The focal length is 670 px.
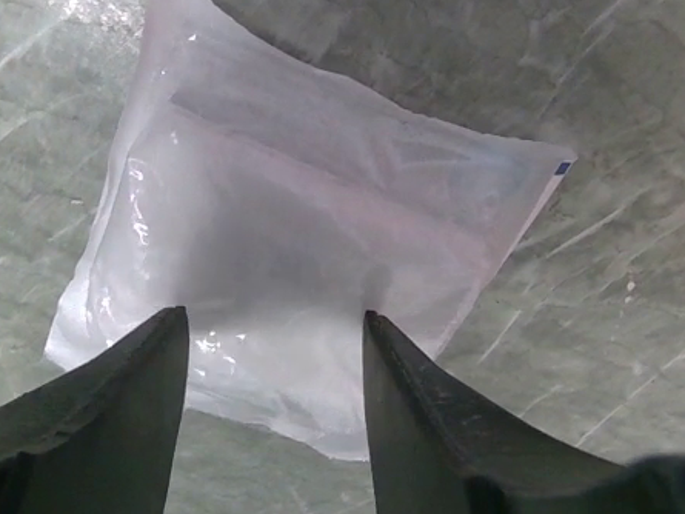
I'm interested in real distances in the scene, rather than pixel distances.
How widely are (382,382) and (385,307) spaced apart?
4.4 centimetres

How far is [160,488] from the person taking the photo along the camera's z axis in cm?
12.1

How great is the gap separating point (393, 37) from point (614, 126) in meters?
0.052

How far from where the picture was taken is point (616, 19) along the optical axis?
131 mm

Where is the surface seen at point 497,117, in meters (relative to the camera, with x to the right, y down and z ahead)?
(0.033, -0.030, 0.143)

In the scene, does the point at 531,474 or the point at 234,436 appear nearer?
the point at 531,474

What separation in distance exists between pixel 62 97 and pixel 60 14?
0.018 metres

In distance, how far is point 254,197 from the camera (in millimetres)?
140

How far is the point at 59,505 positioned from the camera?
0.070 metres

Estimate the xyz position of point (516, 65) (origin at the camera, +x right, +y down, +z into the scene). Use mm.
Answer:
(35, -39, 136)

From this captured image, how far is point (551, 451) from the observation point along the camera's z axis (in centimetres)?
7.7

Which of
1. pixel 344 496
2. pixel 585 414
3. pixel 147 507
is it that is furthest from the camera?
pixel 344 496

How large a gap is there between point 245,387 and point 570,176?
0.308 ft

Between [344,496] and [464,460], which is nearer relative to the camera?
[464,460]

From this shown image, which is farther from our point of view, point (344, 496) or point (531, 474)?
point (344, 496)

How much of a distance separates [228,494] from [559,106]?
0.161 metres

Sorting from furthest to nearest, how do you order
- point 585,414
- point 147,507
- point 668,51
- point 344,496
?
point 344,496, point 585,414, point 668,51, point 147,507

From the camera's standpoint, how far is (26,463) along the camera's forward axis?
2.48 inches

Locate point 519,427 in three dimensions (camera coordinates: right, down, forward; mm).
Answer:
(22, 22, 86)

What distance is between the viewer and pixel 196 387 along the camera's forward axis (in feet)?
0.581

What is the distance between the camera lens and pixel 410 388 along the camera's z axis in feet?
0.320

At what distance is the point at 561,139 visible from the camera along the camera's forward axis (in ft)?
0.480

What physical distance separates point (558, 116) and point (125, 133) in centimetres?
9.2
